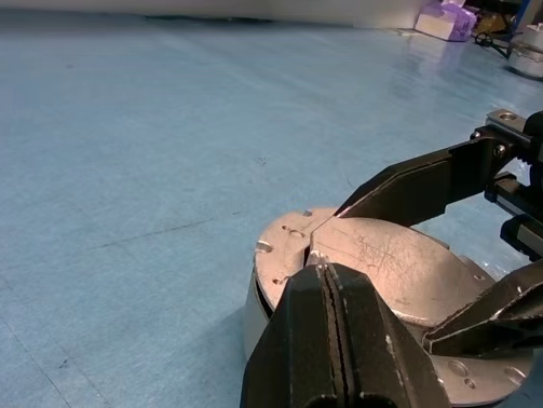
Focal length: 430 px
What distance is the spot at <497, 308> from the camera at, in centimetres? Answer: It's 10.7 centimetres away.
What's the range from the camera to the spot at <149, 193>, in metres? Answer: Around 0.228 metres.
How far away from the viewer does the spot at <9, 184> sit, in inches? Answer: Maybe 8.4 inches.
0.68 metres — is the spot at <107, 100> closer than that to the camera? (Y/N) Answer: Y
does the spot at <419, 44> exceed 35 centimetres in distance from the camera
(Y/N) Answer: Y
